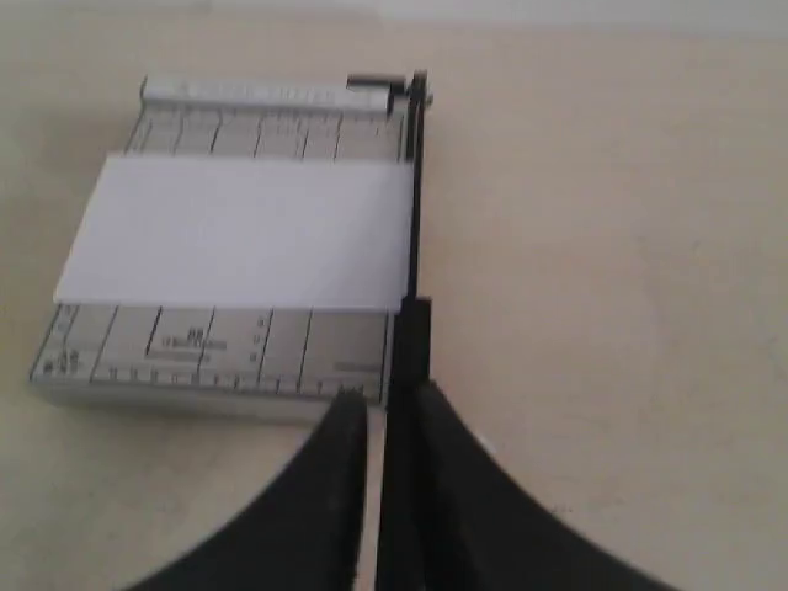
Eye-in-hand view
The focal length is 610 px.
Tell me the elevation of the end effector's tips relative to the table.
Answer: 0.197 m.
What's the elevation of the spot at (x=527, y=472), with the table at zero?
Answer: 0.000 m.
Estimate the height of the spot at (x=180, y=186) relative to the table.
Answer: 0.037 m.
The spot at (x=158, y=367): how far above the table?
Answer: 0.036 m.
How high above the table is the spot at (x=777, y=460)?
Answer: 0.000 m.
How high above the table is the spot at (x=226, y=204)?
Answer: 0.037 m.
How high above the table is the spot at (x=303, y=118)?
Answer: 0.037 m.
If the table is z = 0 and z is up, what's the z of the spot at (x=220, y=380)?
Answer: 0.036 m.
